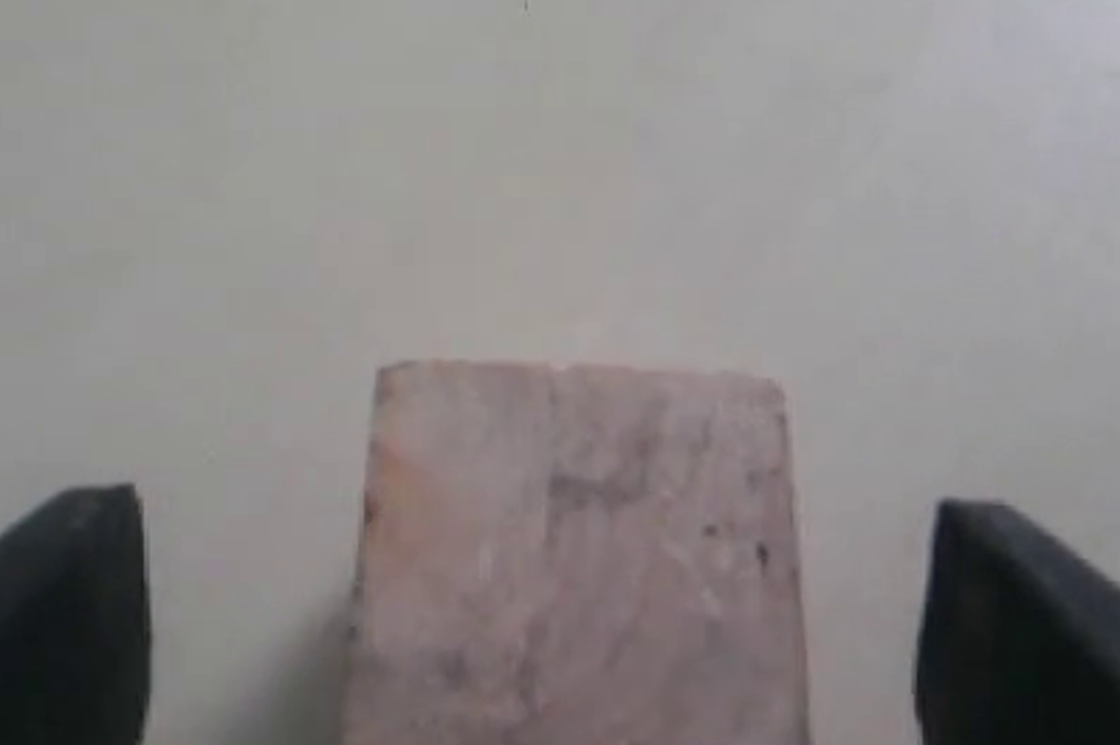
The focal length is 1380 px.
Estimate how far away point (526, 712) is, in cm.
11.5
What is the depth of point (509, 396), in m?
0.130
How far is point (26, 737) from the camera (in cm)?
9.4
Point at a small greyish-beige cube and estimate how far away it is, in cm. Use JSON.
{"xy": [576, 656], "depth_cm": 11.7}
